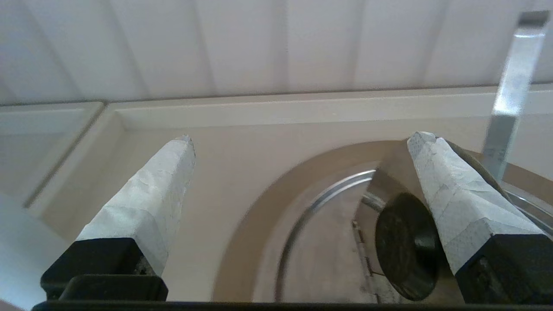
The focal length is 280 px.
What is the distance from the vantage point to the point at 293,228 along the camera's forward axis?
224 millimetres

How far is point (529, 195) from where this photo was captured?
240 mm

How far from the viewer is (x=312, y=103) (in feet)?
1.044

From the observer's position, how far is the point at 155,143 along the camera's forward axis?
1.053 ft
